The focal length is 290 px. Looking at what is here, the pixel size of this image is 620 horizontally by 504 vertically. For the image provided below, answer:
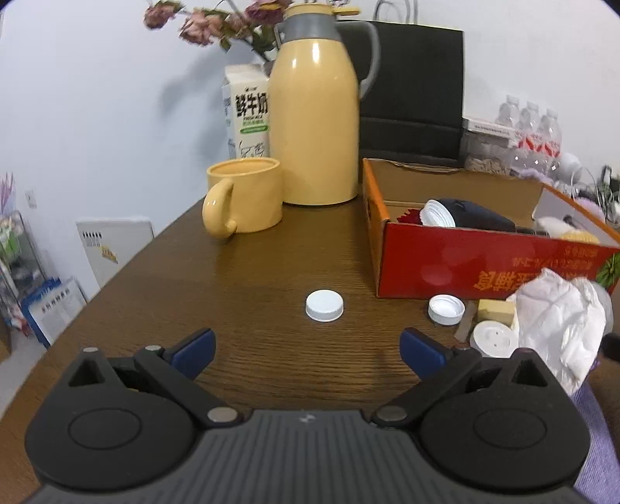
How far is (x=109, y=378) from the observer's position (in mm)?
66

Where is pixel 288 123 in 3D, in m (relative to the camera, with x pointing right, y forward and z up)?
(-0.027, 0.366, 0.185)

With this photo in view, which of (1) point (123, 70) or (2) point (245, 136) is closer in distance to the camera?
(2) point (245, 136)

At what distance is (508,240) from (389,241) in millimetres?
101

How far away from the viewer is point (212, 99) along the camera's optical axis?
595mm

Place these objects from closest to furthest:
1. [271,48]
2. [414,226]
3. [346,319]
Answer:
[414,226], [346,319], [271,48]

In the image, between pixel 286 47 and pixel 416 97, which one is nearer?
pixel 286 47

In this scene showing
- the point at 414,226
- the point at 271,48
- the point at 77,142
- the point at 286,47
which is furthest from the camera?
the point at 77,142

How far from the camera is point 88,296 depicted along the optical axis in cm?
107.1

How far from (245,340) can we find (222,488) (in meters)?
0.170

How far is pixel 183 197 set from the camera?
0.743 meters

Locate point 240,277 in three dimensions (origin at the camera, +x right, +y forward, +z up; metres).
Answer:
(-0.065, 0.272, -0.018)

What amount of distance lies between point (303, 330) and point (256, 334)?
0.117 ft

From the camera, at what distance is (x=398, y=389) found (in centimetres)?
16.1

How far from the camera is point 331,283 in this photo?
0.851 ft

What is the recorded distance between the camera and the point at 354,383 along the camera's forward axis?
168 millimetres

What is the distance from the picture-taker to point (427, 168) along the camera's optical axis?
1.250ft

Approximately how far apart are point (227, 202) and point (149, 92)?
0.573 meters

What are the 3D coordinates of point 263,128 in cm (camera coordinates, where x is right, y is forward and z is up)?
(-8.0, 46.8, 22.8)

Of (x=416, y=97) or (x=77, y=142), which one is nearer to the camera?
(x=416, y=97)

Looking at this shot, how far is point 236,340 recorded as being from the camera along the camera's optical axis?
0.202 m

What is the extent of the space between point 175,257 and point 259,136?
0.278 metres

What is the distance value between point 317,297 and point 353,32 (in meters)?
0.483
